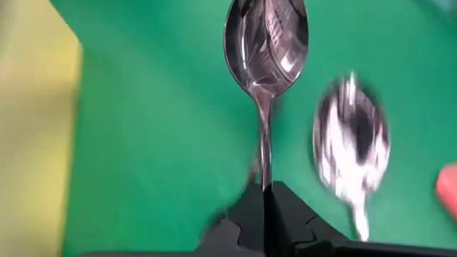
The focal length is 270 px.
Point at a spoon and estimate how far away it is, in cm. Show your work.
Location: (350, 134)
Edges: (315, 161), (389, 153)
Size in pixels = sqrt((389 - 315)^2 + (161 - 153)^2) = 74 px
Real size: about 4.1 cm
Distance = focal length * real size / size in pixels = 270 * 4.1 / 74 = 15.0 cm
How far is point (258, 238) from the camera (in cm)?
6.4
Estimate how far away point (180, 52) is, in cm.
22.1
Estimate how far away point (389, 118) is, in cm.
17.0
